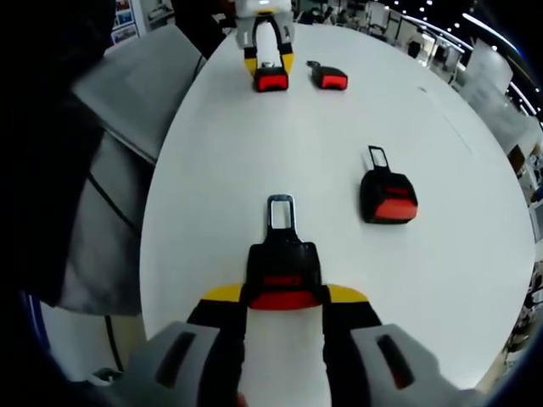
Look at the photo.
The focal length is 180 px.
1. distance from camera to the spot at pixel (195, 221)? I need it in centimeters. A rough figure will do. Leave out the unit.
15
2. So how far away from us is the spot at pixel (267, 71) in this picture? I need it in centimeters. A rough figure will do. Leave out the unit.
23
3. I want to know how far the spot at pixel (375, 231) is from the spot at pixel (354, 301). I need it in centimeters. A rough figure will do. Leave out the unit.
9
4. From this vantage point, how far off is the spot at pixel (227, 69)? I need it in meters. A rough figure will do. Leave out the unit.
0.31
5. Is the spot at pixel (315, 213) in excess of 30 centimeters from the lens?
No
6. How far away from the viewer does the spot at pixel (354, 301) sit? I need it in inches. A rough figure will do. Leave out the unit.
3
